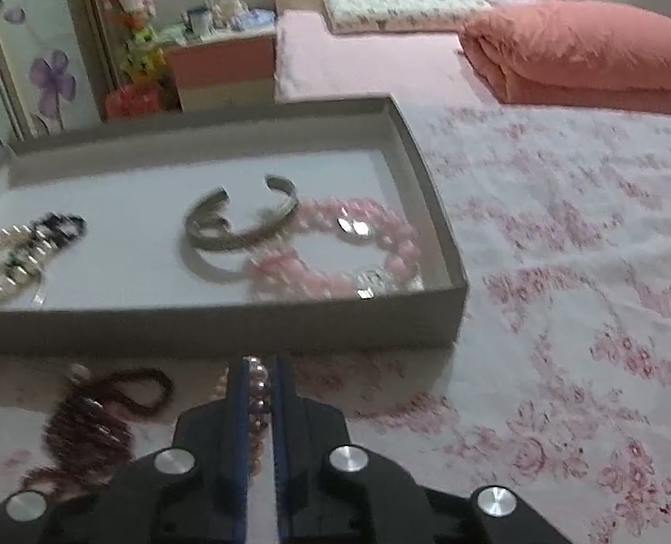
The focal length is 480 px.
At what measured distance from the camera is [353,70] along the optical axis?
52.60 inches

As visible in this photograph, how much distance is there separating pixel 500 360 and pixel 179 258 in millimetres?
175

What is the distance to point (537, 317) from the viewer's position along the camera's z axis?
214 mm

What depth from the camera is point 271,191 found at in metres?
0.30

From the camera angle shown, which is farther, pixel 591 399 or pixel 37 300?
pixel 37 300

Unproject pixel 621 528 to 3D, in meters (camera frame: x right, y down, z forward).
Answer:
(0.109, 0.093, 0.134)

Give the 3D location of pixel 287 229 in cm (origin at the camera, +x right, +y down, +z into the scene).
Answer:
(-2.6, -2.3, 26.5)

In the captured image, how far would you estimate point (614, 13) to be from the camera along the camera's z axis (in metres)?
1.01

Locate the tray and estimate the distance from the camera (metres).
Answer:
[174,322], 0.185 metres

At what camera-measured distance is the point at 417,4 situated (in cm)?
161.2

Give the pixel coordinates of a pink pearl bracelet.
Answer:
(257, 394)

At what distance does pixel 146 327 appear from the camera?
0.19 metres

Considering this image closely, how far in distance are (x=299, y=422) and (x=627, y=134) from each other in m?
0.41

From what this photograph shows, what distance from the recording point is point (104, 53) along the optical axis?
196.2 cm

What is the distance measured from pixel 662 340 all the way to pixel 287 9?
2116mm

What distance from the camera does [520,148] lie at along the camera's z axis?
338 mm

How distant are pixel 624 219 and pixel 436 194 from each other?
0.472ft

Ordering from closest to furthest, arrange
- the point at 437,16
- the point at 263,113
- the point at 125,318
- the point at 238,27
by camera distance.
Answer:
the point at 125,318
the point at 263,113
the point at 437,16
the point at 238,27

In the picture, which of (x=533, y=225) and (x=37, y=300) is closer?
(x=37, y=300)
